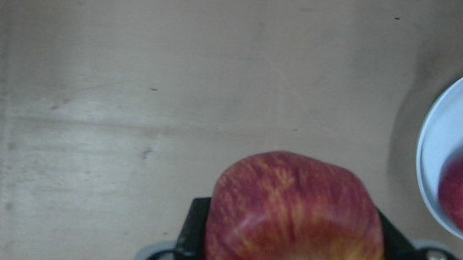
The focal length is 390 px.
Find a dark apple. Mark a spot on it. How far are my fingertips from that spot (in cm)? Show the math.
Where the fingertips would meet: pixel (282, 219), depth ≈ 16.0 cm
Dark apple: pixel (293, 215), depth ≈ 11.4 cm
Ahead = object depth - fingertip depth = 11.4 - 16.0 = -4.6 cm
Right of the fingertips ≈ 0.0 cm
Down from the fingertips ≈ -1.8 cm
Distance = √(ahead² + right² + down²) = √((-4.6)² + 0.0² + (-1.8)²) = 4.9 cm
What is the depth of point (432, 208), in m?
0.357
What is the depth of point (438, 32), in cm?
37.4
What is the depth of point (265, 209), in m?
0.115
